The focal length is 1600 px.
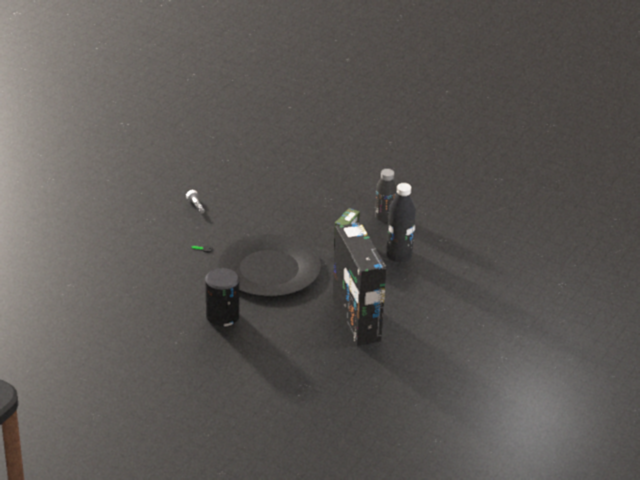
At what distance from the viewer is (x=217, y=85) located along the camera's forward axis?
4334mm

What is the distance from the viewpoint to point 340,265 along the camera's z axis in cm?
348.3

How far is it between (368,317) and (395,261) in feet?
1.047

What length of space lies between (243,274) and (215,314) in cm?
19.6

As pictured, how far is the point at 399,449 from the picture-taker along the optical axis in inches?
126.12

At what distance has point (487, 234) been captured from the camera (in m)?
3.811

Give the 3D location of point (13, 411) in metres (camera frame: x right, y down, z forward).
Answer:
(-0.500, 0.280, 2.611)

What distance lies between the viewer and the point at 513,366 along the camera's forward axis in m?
3.422

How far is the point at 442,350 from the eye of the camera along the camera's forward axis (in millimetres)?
3458

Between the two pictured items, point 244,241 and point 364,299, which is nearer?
point 364,299

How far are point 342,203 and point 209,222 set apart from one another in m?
0.332

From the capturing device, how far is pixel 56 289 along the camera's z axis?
358.9 centimetres

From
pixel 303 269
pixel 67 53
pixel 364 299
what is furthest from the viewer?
pixel 67 53

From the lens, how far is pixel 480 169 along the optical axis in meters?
4.039

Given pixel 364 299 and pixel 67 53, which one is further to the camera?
pixel 67 53

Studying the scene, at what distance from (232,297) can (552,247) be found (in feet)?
2.659

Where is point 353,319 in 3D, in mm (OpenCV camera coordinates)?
(72, 171, 3452)
